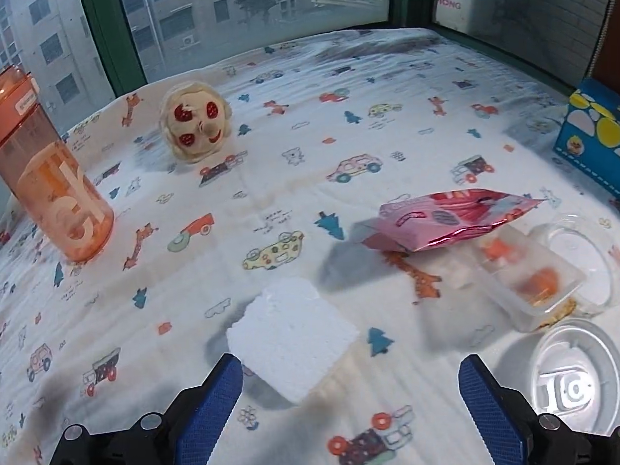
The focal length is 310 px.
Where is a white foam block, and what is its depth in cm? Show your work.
Location: (289, 336)
Edge pixels: (256, 374), (323, 299)
Apparent size = sqrt((323 - 256)^2 + (374 - 299)^2) = 101 px
Actual size: about 5.7 cm
Depth = focal length * actual size / apparent size = 310 * 5.7 / 101 = 17.5 cm
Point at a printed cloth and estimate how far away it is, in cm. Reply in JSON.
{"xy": [347, 122], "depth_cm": 31.6}
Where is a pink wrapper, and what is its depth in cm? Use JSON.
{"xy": [427, 222], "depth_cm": 18.4}
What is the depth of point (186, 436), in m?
0.07
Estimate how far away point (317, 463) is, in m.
0.15
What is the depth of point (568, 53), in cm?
63.5
